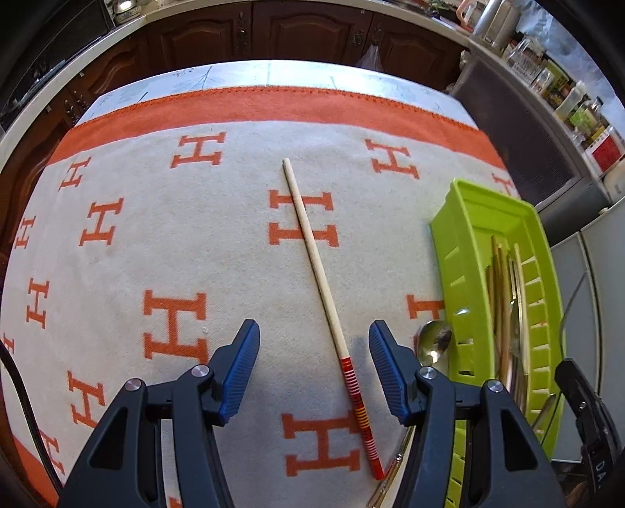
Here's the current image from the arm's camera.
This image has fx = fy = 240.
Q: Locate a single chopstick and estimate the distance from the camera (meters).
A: (312, 257), 0.151 meters
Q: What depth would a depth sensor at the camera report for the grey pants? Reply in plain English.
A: I don't see any grey pants in this image.
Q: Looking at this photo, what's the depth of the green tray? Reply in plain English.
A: Estimated at 0.128 meters.
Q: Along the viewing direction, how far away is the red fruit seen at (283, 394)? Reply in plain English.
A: I don't see any red fruit in this image.
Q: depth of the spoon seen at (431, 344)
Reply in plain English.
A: The spoon seen at (431, 344) sits about 0.134 meters away.
